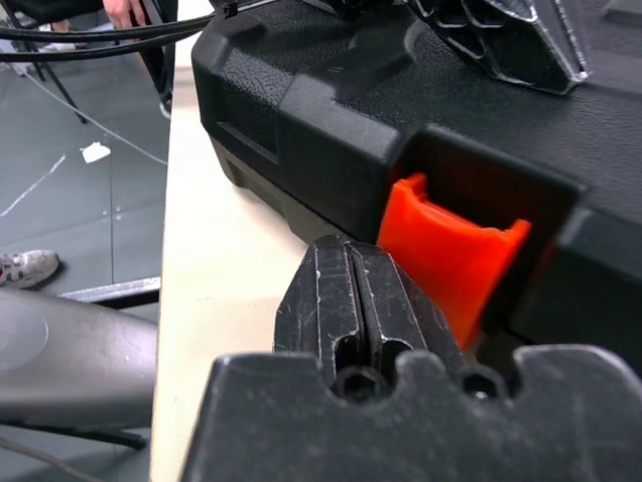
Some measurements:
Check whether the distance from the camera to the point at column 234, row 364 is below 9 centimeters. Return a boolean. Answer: true
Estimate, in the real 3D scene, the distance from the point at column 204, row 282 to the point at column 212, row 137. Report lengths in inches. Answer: Somewhere around 2.2 inches.
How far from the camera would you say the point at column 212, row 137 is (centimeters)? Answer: Its depth is about 15.5 centimeters.
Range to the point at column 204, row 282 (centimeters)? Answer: Roughly 14.5 centimeters from the viewpoint.
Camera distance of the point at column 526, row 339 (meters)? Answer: About 0.096 meters.
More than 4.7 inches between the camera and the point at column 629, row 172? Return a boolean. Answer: false
